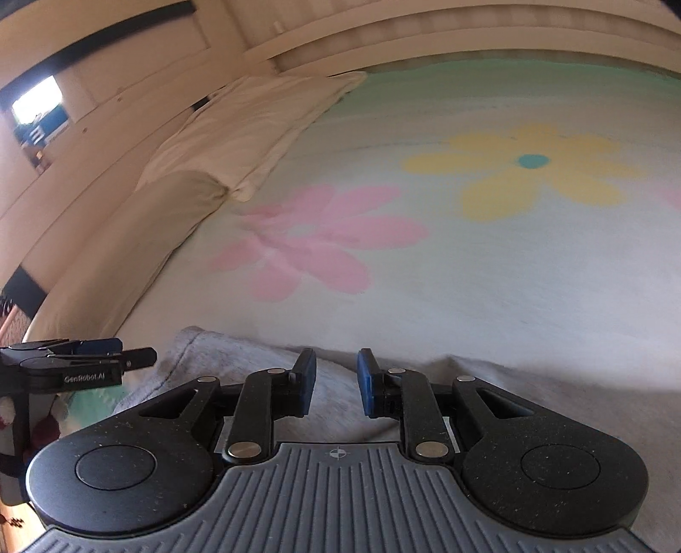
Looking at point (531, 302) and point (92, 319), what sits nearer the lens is point (531, 302).
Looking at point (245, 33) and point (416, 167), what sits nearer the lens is point (416, 167).
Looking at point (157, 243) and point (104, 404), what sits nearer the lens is point (104, 404).
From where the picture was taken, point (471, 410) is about 0.070m away.
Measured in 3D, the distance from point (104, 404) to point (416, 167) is 0.481m.
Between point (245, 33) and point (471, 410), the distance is 1.171m.
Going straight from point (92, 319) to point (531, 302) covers 0.513m.
